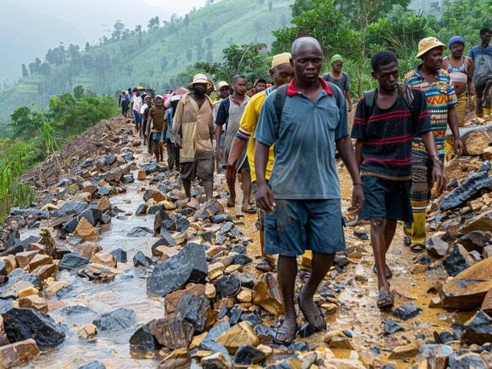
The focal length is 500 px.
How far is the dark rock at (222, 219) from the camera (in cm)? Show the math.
Edges: (209, 220), (231, 217)
True size ~ 29.5 cm
Apparent size = sqrt((231 - 209)**2 + (220 - 217)**2) = 22 px
Distance = focal length * true size / apparent size = 500 * 29.5 / 22 = 670.5 cm
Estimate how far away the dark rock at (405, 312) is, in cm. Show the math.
Edges: (393, 315), (419, 307)
True size ~ 18.6 cm
Apparent size = sqrt((419 - 393)**2 + (315 - 307)**2) = 27 px
Distance = focal length * true size / apparent size = 500 * 18.6 / 27 = 344.4 cm
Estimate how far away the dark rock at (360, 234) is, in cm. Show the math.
Edges: (353, 234), (367, 234)
True size ~ 15.1 cm
Apparent size = 367 - 353 = 14 px
Distance = focal length * true size / apparent size = 500 * 15.1 / 14 = 539.3 cm
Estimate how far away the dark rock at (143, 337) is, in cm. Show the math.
Edges: (144, 324), (152, 351)
True size ~ 18.8 cm
Apparent size = sqrt((152 - 144)**2 + (351 - 324)**2) = 28 px
Distance = focal length * true size / apparent size = 500 * 18.8 / 28 = 335.7 cm
